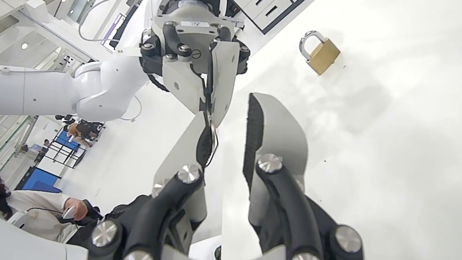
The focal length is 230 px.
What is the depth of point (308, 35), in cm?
34.3
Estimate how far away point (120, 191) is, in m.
2.935
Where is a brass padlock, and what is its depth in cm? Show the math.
Pixel: (325, 54)
Endpoints: (307, 60), (328, 39)
Span in the image = sqrt((328 - 307)^2 + (60 - 39)^2) = 30 px
True span: about 4.1 cm
Distance = focal length * true span / span in the image = 230 * 4.1 / 30 = 31.4 cm
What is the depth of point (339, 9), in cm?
39.2
